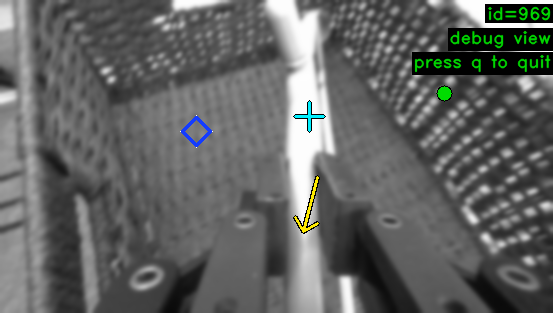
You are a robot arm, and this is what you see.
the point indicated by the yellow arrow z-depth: 9 cm.
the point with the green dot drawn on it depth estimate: 21 cm.
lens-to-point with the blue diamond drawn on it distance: 26 cm.
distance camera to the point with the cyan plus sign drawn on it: 14 cm.
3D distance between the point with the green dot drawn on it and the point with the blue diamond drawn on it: 21 cm.
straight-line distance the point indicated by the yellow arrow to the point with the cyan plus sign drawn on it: 7 cm.
